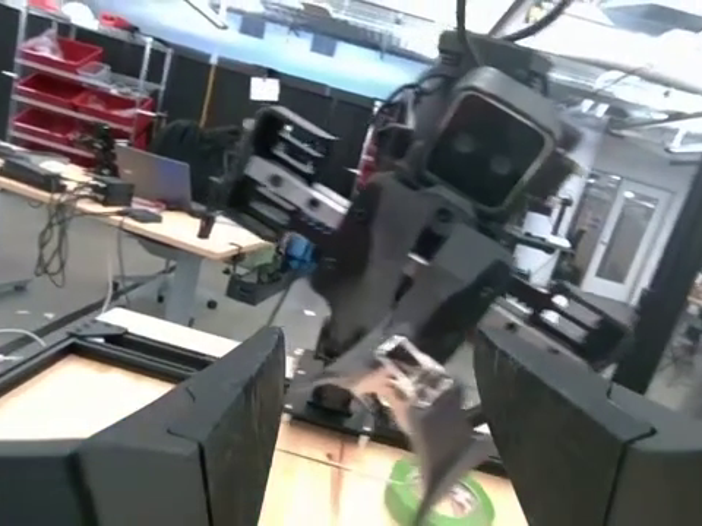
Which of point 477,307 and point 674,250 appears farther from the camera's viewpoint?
point 674,250

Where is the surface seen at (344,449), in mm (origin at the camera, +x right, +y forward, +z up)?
(-9, 602, -238)

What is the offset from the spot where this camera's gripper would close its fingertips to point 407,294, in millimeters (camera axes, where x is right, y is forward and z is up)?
(11, 51, 9)

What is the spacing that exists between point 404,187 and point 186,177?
7.357 feet

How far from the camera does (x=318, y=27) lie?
190.12 inches

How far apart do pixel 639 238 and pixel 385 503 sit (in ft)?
15.305

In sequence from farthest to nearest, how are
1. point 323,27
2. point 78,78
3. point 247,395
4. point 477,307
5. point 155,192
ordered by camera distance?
point 323,27, point 78,78, point 155,192, point 477,307, point 247,395

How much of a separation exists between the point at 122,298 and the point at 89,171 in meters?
0.740

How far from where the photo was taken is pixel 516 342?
9.5 centimetres

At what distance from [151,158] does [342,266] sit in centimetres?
219.0

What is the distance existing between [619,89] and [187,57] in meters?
4.131

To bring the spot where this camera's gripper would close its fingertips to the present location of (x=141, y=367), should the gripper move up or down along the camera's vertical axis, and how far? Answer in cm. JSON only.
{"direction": "down", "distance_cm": 12.5}

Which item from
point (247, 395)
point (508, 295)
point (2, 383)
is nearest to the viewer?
point (247, 395)

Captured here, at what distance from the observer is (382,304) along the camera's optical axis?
0.506 ft

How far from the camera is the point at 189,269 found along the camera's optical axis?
219.4 centimetres

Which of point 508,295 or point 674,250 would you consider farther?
point 674,250

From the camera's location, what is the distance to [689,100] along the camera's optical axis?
14.131 ft

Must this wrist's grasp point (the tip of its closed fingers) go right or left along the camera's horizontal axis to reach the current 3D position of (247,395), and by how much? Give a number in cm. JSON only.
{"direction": "left", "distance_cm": 2.4}

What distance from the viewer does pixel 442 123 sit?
20.9cm

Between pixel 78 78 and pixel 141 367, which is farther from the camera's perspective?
pixel 78 78

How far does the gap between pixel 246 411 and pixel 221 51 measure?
17.667ft

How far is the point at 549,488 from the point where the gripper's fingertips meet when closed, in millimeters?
44

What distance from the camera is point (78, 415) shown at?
0.523 m

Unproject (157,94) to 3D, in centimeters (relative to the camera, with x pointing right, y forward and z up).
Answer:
(-195.6, 471.5, 170.1)

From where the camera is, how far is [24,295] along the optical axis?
269.2 centimetres

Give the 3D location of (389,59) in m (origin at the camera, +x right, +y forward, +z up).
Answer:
(0.393, 4.888, 2.099)

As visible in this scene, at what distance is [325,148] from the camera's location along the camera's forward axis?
21.7cm
